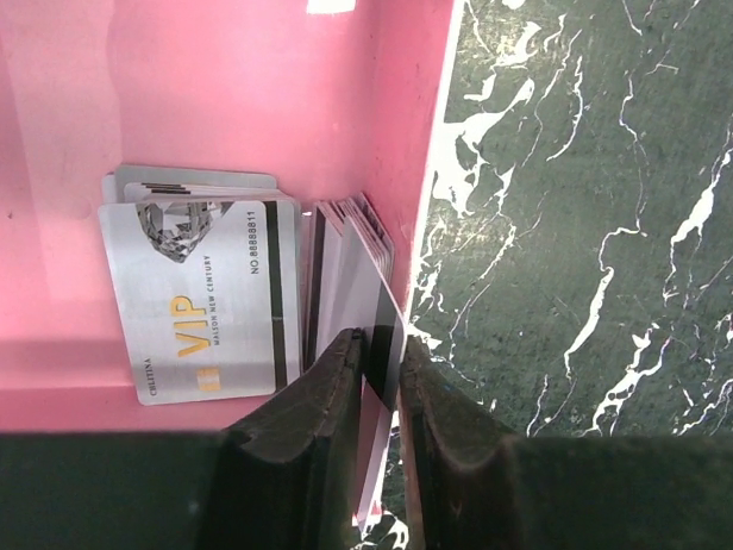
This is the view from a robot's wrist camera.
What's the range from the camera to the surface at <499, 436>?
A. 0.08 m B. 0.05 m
A
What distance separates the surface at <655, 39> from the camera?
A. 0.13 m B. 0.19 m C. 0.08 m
B
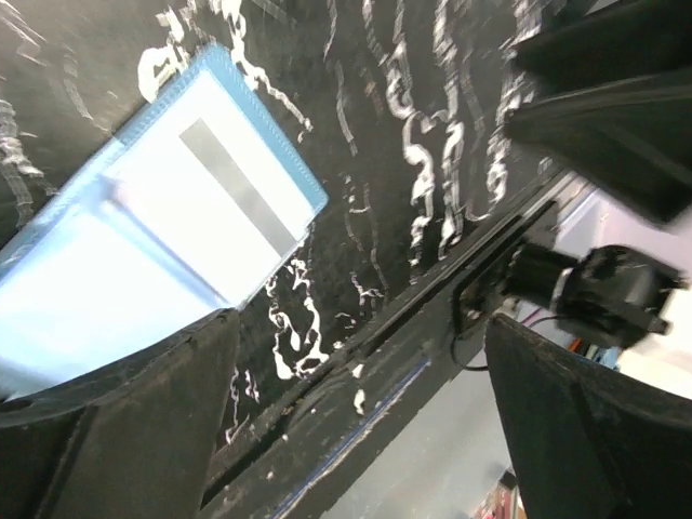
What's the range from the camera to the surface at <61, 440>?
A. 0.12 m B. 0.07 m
B
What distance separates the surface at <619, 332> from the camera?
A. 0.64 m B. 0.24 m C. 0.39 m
C
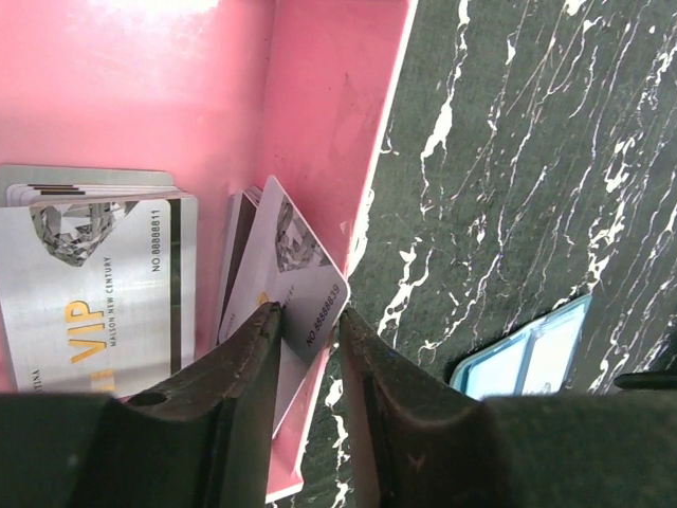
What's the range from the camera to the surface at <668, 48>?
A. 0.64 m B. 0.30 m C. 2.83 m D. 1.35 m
B
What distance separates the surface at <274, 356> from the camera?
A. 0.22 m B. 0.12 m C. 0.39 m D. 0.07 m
B
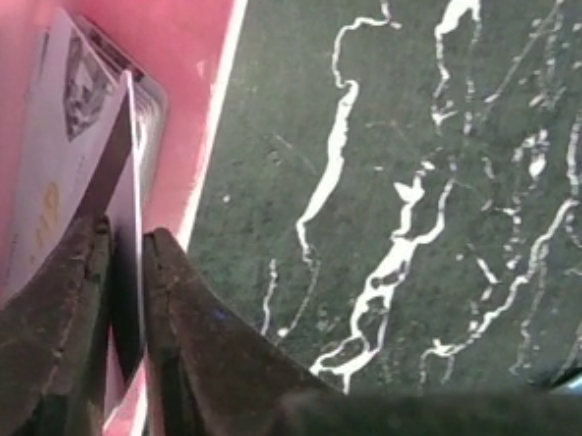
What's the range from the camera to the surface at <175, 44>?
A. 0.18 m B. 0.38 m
A
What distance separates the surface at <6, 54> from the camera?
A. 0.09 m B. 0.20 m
B
